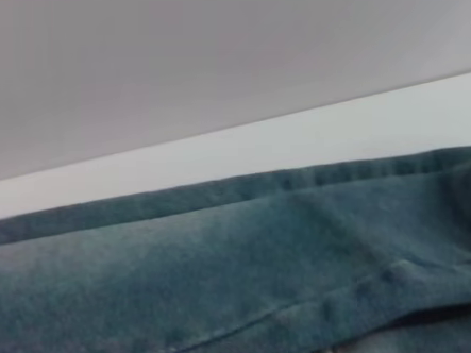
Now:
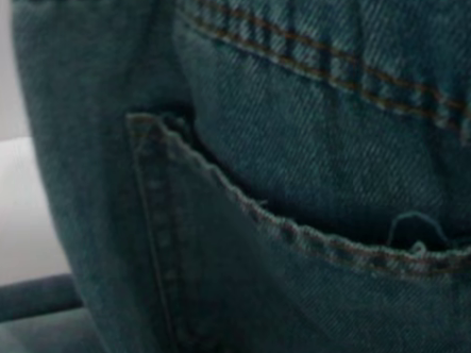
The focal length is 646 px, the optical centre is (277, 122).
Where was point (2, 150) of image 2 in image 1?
[253, 135]
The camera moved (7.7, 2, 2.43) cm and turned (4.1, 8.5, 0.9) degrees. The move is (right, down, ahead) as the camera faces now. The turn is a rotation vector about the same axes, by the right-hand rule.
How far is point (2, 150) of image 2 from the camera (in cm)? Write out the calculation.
In image 1: (253, 135)
Lens distortion: small
Corrected for the turn = (253, 135) rotated by (-4.1, -8.5, -0.9) degrees = (156, 183)
Disparity in x = 156 - 2 = 154 px
Pixels from centre = 156 - 277 = -121 px
Depth = (focal length · move right - pixels from centre · move ahead) / disparity = (646 · 7.7 - (-121) · 2.43) / 154 = (4974.2 - (-294.03)) / 154 = 5268.23 / 154 = 34.2 cm
